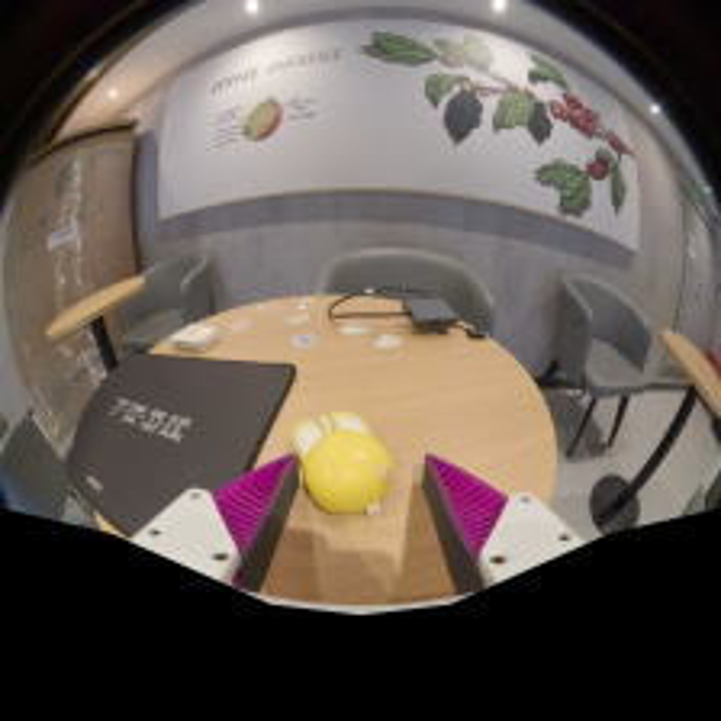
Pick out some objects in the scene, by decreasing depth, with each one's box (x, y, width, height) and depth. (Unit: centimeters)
gray chair: [119, 251, 97, 100]; 149.4 cm
gray chair: [319, 248, 177, 87]; 110.2 cm
round wooden table: [203, 296, 354, 309]; 27.9 cm
black laptop: [68, 354, 228, 184]; 21.7 cm
yellow round toy: [290, 412, 103, 103]; 16.6 cm

